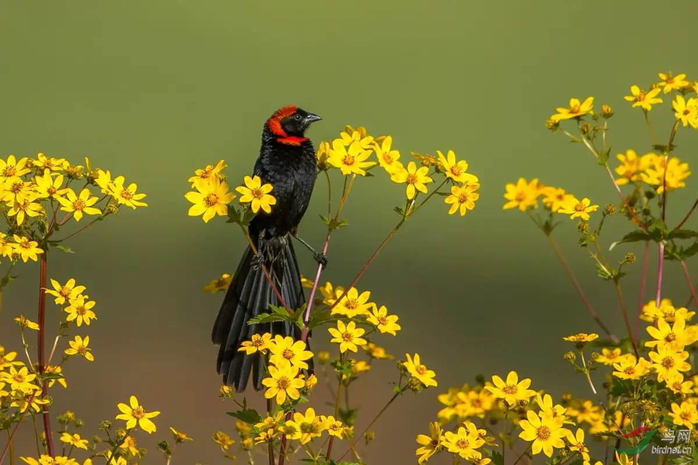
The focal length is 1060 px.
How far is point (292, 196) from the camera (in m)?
0.862
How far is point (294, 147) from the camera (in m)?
0.880
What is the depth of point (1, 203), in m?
0.656
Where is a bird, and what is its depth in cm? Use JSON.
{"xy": [272, 249], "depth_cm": 86.3}
